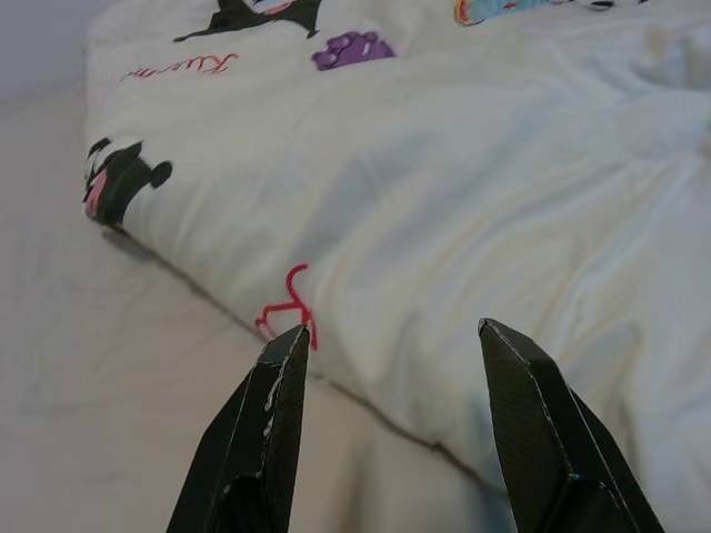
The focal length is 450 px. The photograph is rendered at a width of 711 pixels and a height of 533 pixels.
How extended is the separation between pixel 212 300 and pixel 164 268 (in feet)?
0.20

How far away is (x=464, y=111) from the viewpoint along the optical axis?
0.755 ft

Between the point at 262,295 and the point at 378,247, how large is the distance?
0.07 m

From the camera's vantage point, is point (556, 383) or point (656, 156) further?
point (656, 156)

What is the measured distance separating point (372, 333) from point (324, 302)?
0.03 meters

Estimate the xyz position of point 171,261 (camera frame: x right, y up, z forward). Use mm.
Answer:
(-118, 3, 285)

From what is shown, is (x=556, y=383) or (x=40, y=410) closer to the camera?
(x=556, y=383)

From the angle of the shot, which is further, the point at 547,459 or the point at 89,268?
the point at 89,268

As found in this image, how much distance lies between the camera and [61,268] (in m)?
0.36

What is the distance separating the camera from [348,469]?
208 millimetres

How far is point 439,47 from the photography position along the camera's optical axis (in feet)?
1.39

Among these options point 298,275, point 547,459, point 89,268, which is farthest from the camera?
point 89,268

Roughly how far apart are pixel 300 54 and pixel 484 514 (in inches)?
17.19

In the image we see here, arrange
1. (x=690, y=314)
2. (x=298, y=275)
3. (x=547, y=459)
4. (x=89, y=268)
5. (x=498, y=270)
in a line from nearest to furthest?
(x=547, y=459) → (x=690, y=314) → (x=498, y=270) → (x=298, y=275) → (x=89, y=268)

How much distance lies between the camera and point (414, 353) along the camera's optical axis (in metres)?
0.18

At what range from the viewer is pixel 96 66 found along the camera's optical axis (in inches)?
22.60

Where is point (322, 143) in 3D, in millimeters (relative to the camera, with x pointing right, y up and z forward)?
(-19, 63, 235)

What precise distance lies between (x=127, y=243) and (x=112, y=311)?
7.6 centimetres

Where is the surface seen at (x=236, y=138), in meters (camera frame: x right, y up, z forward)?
(-0.071, 0.073, 0.261)

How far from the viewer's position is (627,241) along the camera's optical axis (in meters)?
0.18

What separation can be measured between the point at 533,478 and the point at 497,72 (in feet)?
0.80

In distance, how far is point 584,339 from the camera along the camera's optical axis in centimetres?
15.8

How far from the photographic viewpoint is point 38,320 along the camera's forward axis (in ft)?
1.06
